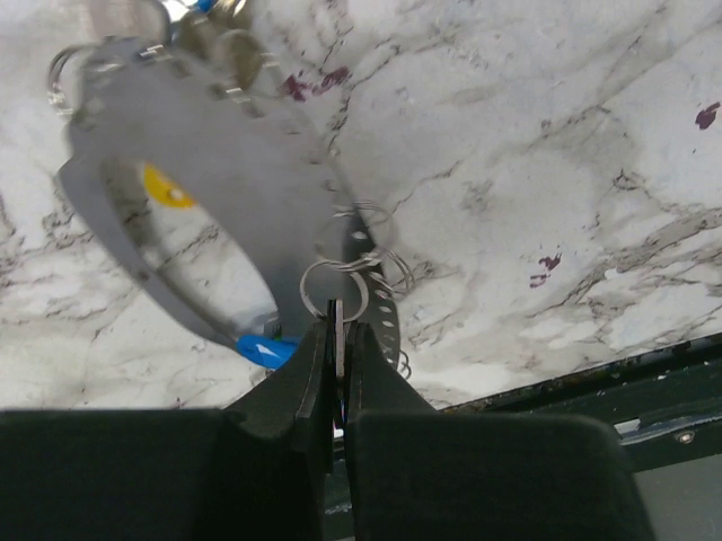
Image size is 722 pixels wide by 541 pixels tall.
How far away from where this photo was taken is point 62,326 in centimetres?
21.5

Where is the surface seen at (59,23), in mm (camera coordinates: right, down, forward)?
(-92, -76, 132)

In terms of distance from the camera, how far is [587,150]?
168 mm

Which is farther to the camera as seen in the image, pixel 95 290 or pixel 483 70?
pixel 95 290

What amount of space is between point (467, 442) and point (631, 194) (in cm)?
18.7

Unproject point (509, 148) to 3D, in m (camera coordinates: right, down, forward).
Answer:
(0.054, -0.048, 0.166)

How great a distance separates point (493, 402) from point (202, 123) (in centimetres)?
23.0

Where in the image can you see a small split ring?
(334, 289)

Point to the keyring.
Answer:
(363, 295)

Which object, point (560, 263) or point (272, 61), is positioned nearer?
point (272, 61)

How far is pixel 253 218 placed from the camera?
0.174m

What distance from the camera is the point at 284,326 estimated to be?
0.210 metres

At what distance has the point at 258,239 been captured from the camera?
181mm

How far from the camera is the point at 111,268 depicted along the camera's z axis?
0.193m

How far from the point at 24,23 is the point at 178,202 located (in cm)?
6.9

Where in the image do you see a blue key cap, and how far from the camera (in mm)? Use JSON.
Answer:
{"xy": [263, 349], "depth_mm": 212}

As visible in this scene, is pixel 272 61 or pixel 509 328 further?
pixel 509 328

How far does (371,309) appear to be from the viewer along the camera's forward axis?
8.06 inches

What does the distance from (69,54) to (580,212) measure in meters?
0.196

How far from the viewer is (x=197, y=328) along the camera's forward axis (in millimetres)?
218

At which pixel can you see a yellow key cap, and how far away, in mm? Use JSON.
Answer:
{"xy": [167, 187], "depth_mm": 168}
